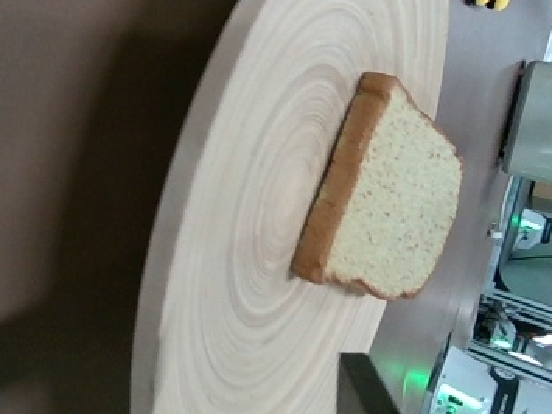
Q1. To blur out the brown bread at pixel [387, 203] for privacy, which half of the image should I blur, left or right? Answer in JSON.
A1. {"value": "right"}

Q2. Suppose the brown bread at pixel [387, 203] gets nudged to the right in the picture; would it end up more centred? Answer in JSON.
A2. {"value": "no"}

